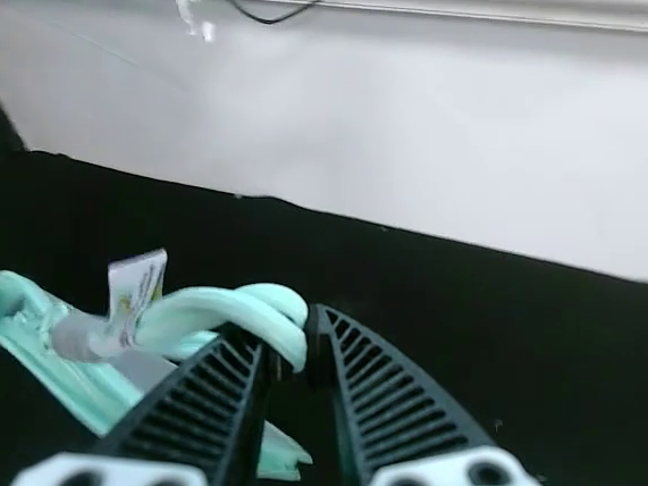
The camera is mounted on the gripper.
Q1. What is the depth value of the white wall at <417, 112>?
A1. 43.3 cm

Q2. Of the two, the spot at <404, 25> and the spot at <126, 432>, which is closest to the camera?
A2. The spot at <126, 432>

Q3. the camera and the spot at <293, 282> less than 30 cm apart? Answer yes or no.
A3. No

Q4. Is the spot at <615, 455> more remote from the camera than the spot at <250, 107>? Answer yes or no.
A4. No

Q5. Please tell me the depth of the spot at <282, 259> as seen from the camera.
A5. 55.9 cm

